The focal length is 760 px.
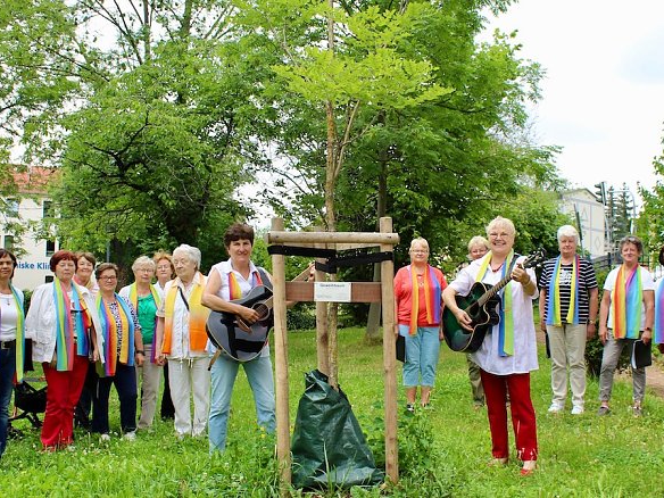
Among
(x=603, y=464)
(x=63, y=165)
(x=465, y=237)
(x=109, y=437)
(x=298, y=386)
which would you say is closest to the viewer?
(x=603, y=464)

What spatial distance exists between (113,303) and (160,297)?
1.93 feet

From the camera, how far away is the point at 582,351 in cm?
807

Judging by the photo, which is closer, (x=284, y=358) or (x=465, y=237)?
(x=284, y=358)

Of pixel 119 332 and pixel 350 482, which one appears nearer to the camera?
pixel 350 482

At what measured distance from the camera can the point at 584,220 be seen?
41507 millimetres

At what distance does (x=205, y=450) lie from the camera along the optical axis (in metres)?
6.33

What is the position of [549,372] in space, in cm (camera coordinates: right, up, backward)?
(326, -185, -1122)

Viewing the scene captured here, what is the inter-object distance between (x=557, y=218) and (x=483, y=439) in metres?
29.5

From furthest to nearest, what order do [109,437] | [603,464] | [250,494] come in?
[109,437] > [603,464] > [250,494]

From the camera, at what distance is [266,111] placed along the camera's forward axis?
52.8ft

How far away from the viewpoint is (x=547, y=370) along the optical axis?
38.1ft

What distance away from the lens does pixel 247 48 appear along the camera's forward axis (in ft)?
45.9

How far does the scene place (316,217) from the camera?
1871cm

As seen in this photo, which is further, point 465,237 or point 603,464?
point 465,237

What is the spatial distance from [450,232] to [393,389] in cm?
1519

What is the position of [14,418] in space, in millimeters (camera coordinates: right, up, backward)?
(-3242, -1736, -7852)

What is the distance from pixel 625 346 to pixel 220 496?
6049 mm

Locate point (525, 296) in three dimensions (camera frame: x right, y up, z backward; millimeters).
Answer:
(1489, -362, -5768)

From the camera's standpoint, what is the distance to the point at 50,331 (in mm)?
6881

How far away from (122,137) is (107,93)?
2.26 metres

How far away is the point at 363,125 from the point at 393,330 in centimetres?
1131

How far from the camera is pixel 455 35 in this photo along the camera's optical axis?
48.1 ft
